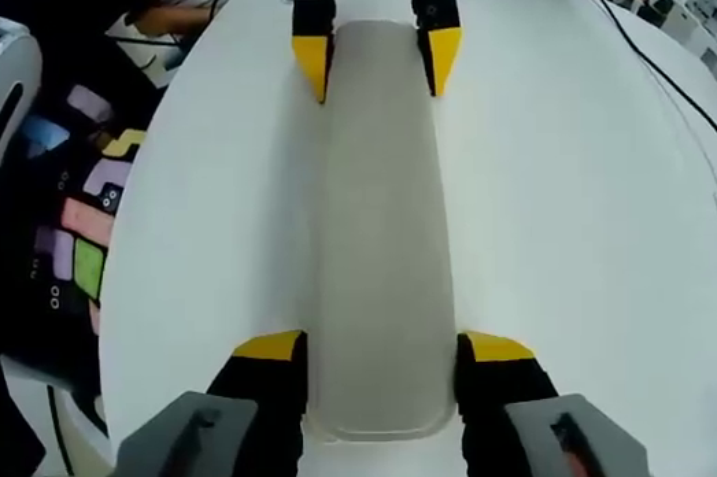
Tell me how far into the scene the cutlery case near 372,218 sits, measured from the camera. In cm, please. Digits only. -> 11.1
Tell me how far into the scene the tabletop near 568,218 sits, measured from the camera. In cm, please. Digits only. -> 14.7
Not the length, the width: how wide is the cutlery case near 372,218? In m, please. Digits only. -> 0.052
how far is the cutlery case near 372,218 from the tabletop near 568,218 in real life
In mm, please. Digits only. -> 119
